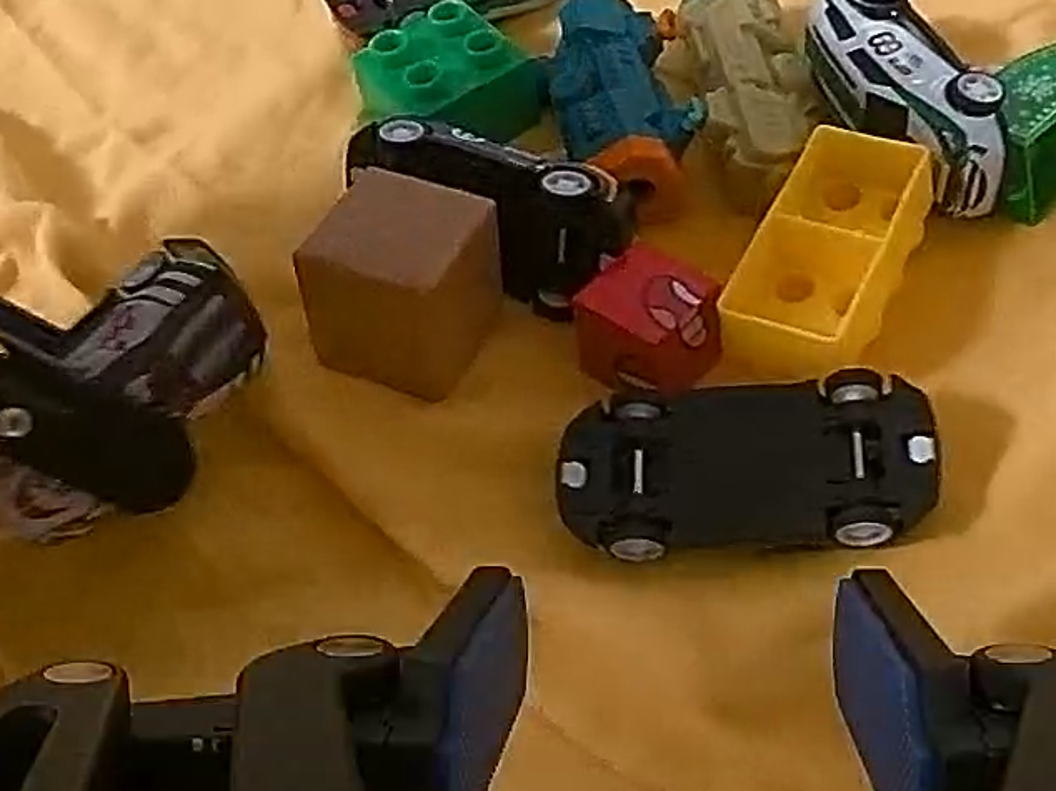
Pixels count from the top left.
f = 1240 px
To hold on to the yellow brick at (830, 235) with a single half-width crop, which side should I cut away, left or right?
Answer:
left
Sweeping a ruler's edge top-to-bottom across the picture, which object does it meet first, the overturned black car or the red cube at (645, 322)?
Answer:
the red cube
Working right-to-left across the frame, which of the green brick at (447, 69) and the overturned black car gets handled last, the green brick at (447, 69) or the overturned black car?
Answer:
the green brick
Which way would you flick the overturned black car, left or right from the camera's view, to widen its gap to the brown cube at (397, 280)?
Answer:
right
For a narrow frame that holds only half the photo, left or right, which half should go in so the yellow brick at (830, 235) is included?
Answer:
right
To give the red cube at (645, 322) more sideways clearance from the brown cube at (397, 280), which way should the red cube at (645, 322) be slid in the image, left or right?
Answer:
right
